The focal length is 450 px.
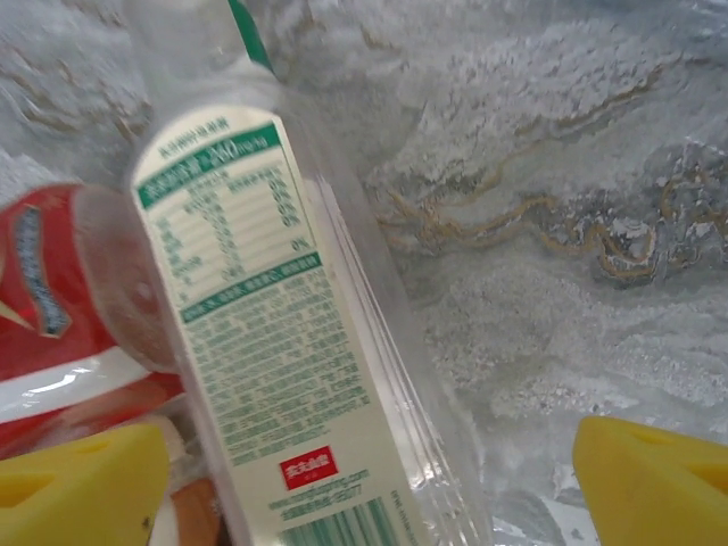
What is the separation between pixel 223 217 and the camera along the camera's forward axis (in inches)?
4.15

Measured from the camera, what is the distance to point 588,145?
15.6 cm

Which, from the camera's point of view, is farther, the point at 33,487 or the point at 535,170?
the point at 535,170

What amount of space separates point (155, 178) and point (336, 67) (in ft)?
0.30

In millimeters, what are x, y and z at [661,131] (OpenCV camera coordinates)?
(103, -50, 153)

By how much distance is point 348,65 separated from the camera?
0.17 metres

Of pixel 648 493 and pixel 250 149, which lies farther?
pixel 250 149

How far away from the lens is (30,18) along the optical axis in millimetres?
192

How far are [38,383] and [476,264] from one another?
0.437 feet

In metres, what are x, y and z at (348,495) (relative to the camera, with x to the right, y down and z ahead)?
(-0.004, 0.048, 0.096)

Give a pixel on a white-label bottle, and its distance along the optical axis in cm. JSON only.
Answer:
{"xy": [286, 375], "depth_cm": 10.0}

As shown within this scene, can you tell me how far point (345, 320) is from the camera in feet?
0.33

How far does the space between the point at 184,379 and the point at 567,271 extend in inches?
4.97

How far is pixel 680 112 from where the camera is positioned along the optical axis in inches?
6.01

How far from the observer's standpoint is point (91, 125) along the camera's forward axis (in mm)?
185

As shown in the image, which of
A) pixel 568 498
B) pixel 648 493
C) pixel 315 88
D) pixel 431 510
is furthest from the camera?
pixel 315 88

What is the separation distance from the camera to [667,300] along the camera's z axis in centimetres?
14.9

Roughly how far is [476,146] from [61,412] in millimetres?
151
